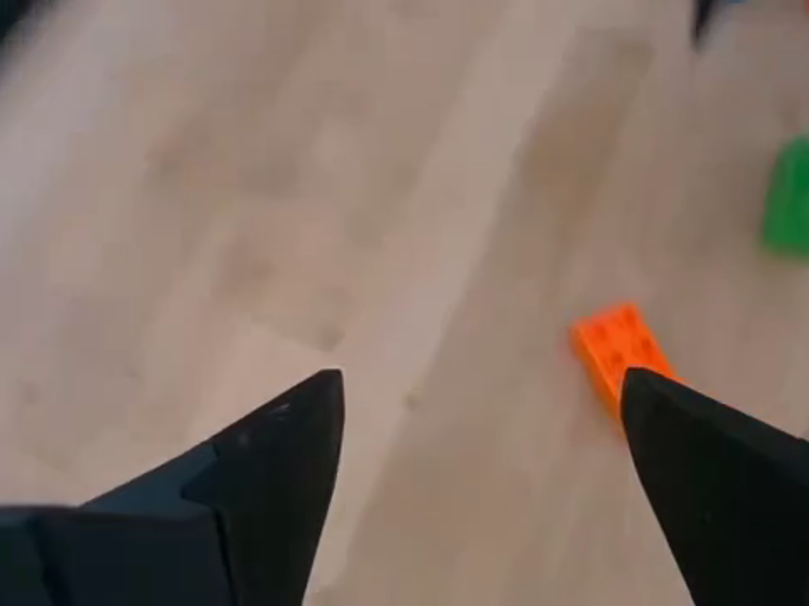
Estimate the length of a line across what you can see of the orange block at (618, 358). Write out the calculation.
Real size ≈ 3.3 cm
Endpoints: (590, 375), (652, 340)
Apparent size = sqrt((652 - 590)^2 + (375 - 340)^2) = 71 px
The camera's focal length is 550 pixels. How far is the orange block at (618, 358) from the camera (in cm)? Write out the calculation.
Distance = focal length * real size / apparent size = 550 * 3.3 / 71 = 25.6 cm
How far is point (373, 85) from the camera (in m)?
0.31
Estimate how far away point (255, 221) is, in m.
0.29
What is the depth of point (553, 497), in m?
0.26
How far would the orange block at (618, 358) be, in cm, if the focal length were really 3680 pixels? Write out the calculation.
Distance = focal length * real size / apparent size = 3680 * 3.3 / 71 = 171.0 cm
